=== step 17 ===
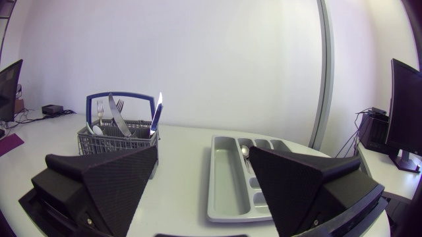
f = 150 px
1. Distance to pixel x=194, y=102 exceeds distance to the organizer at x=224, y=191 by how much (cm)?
46.6
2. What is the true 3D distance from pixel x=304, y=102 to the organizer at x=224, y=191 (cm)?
76.2
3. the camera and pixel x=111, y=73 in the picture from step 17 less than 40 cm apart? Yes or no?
no
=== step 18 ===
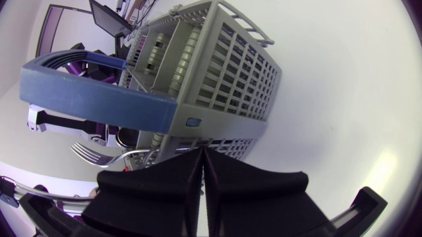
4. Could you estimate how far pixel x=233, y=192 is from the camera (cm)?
3.7
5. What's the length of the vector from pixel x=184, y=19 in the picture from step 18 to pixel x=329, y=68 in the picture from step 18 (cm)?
15.0
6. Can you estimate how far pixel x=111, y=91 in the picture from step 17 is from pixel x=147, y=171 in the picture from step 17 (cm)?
90.3
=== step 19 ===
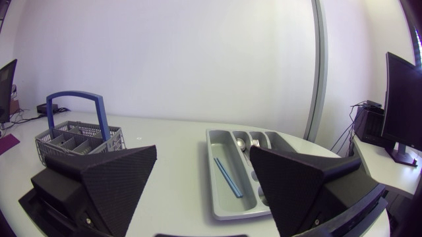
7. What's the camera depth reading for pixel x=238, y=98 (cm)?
79.8
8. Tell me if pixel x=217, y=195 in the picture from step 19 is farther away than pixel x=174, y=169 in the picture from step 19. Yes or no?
no
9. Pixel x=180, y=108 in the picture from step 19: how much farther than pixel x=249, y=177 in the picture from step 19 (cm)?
50.8
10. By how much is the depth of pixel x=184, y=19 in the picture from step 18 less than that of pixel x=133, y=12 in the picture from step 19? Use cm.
54.3
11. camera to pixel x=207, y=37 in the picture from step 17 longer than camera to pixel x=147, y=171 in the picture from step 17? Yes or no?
yes
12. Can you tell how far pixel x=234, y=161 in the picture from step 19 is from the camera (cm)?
41.1
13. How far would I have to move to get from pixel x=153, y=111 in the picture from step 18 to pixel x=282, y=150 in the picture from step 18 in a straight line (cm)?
13.3
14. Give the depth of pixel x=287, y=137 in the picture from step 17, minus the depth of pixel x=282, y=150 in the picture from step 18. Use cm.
68.5
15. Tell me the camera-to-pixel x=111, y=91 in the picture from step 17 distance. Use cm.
78.6
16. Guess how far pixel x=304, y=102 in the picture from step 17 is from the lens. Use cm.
77.8
